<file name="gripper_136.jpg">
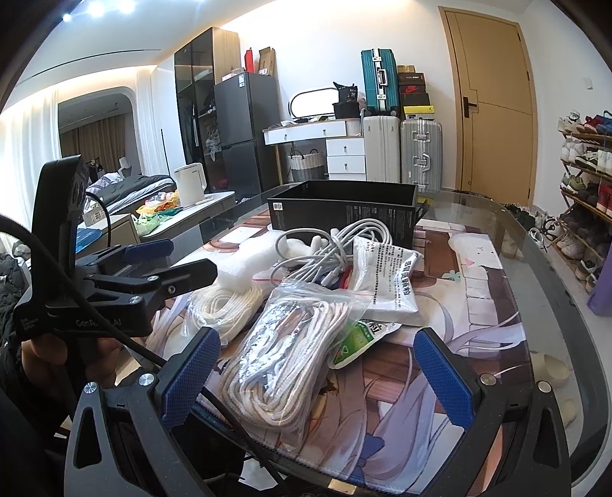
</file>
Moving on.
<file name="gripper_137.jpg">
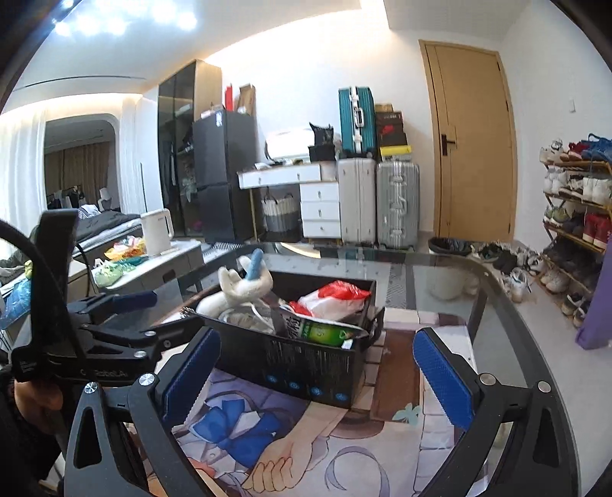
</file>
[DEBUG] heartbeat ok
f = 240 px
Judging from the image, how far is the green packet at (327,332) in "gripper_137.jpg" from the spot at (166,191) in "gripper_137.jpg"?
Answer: 3296 mm
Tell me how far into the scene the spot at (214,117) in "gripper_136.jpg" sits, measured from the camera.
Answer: 2216 mm
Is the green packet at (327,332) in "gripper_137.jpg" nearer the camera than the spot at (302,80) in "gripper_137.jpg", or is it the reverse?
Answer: The green packet at (327,332) in "gripper_137.jpg"
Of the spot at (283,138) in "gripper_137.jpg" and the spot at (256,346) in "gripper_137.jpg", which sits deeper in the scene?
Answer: The spot at (283,138) in "gripper_137.jpg"
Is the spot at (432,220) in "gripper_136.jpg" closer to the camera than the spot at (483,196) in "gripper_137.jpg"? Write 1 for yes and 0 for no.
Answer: 1
